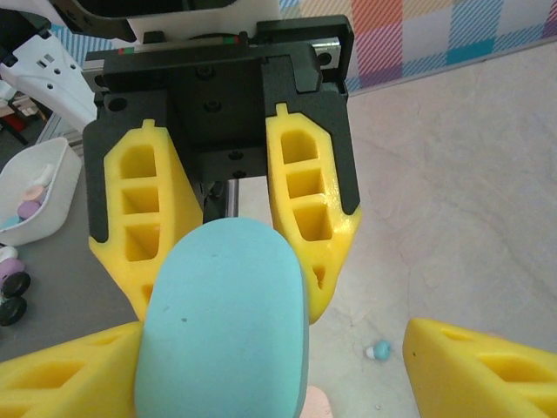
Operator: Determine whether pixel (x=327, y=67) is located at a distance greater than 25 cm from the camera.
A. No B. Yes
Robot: A.
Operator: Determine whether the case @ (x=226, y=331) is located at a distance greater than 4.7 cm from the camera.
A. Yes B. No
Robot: A.
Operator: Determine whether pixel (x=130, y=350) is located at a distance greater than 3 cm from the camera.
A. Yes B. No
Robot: A.
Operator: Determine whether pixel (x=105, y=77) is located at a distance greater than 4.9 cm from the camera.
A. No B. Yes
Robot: B.
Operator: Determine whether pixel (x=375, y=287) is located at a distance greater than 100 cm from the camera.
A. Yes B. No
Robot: B.
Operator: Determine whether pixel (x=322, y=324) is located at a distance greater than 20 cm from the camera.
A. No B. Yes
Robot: B.
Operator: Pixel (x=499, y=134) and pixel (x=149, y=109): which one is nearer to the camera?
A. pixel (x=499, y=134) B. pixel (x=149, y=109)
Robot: B.
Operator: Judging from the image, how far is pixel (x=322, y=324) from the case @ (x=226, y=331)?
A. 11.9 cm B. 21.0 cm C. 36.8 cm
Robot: C.
